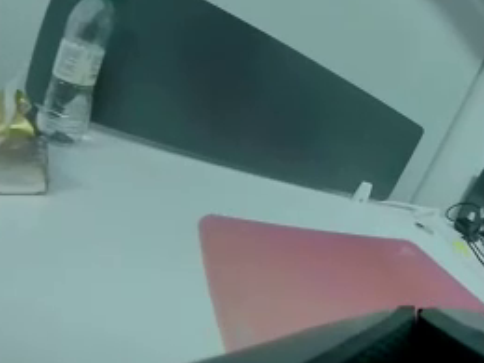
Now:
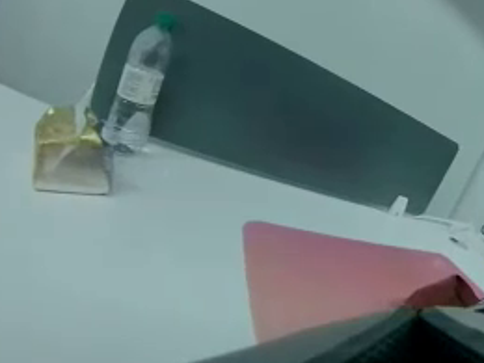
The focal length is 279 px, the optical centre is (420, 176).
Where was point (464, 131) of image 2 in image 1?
[428, 114]
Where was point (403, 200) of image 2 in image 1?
[367, 185]
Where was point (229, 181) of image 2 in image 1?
[180, 170]
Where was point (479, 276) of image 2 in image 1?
[447, 262]
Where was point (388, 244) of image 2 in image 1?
[355, 233]
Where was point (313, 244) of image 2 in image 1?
[277, 238]
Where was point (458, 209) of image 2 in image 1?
[420, 192]
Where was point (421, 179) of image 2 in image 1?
[385, 164]
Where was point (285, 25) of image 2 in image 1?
out of view
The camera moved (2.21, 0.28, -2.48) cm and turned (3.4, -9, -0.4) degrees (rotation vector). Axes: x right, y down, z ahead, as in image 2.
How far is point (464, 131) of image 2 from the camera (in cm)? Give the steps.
Same point in image 1: (428, 114)
Lens distortion: small
Corrected for the turn = (428, 114) rotated by (-3.4, 9, 0.4) degrees = (472, 131)
Disparity in x = 472 - 464 = 8 px, too small to triangulate
Depth ~ 117.2 cm
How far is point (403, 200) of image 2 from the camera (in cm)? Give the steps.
Same point in image 1: (367, 185)
Lens distortion: small
Corrected for the turn = (367, 185) rotated by (-3.4, 9, 0.4) degrees = (411, 201)
Disparity in x = 411 - 403 = 8 px, too small to triangulate
Depth ~ 74.9 cm
